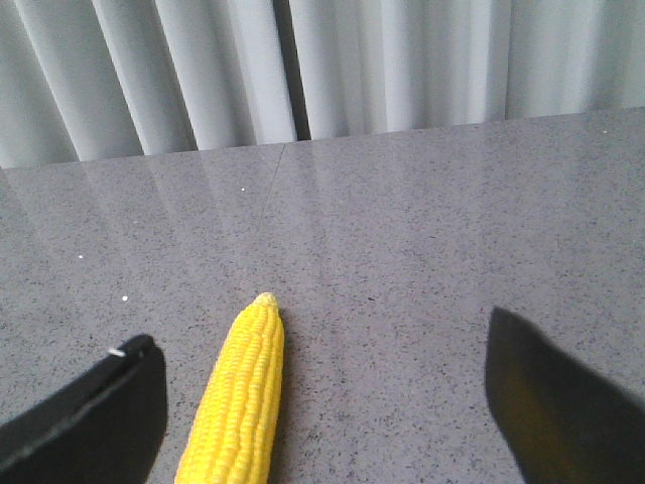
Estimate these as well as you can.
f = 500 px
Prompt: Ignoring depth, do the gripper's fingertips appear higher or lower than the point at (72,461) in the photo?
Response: higher

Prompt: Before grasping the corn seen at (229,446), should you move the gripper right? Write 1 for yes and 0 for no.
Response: 0

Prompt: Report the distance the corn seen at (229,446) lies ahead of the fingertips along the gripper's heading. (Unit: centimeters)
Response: about 11.5 centimeters

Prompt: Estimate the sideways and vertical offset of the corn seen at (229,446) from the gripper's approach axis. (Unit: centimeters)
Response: 5.3 centimeters left, then 13.4 centimeters down

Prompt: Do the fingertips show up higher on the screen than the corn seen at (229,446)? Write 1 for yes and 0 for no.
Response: 1

